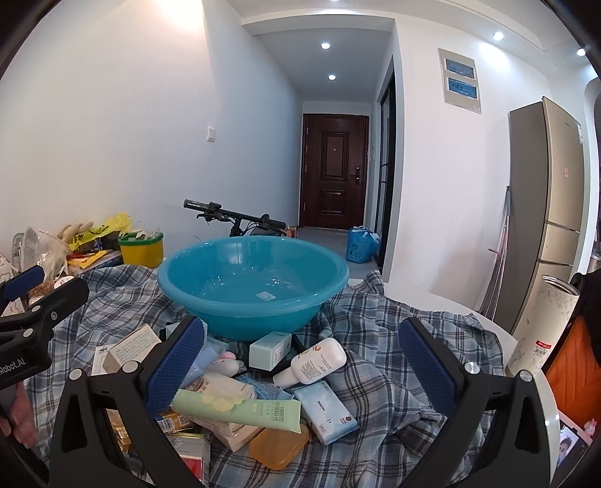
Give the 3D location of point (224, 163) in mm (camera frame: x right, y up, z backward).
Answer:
(-554, 652, -1573)

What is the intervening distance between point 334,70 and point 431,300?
3.086 meters

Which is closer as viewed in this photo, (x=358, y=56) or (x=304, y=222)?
(x=358, y=56)

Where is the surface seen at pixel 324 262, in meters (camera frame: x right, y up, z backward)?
(0.051, -0.023, -0.471)

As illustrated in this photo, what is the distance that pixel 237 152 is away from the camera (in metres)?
1.721

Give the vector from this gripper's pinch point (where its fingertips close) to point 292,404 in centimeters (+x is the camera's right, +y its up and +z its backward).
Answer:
(-0.7, -9.4, -3.7)

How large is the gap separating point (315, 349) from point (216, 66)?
1.746 metres

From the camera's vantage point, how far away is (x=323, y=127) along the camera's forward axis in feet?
12.524

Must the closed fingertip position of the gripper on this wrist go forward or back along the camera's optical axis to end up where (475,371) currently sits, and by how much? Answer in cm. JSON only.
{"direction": "back", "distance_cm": 7.5}

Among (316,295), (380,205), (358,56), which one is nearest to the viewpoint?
(316,295)

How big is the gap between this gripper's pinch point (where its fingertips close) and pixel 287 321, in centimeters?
19.6

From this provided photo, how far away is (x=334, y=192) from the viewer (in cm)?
415.7

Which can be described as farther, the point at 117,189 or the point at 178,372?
the point at 117,189

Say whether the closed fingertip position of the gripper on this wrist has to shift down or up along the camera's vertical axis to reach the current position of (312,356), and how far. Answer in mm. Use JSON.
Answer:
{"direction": "down", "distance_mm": 83}

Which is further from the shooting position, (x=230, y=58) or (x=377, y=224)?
(x=377, y=224)

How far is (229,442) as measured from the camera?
149mm

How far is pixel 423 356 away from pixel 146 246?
0.680 meters

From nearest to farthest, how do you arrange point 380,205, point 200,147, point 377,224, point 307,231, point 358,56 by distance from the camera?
point 200,147, point 358,56, point 380,205, point 377,224, point 307,231

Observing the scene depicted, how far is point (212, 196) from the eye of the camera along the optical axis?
4.873 feet

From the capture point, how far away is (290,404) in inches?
6.51

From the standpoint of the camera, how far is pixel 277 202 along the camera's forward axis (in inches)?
117.57

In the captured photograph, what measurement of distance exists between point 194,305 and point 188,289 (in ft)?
0.586

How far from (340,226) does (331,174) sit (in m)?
0.986

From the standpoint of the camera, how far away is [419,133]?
4.151 feet

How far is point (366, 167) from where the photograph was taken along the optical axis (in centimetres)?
388.5

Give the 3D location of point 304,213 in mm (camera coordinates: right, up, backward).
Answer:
(99, 730, -4409)

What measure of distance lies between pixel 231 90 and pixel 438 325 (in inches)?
74.86
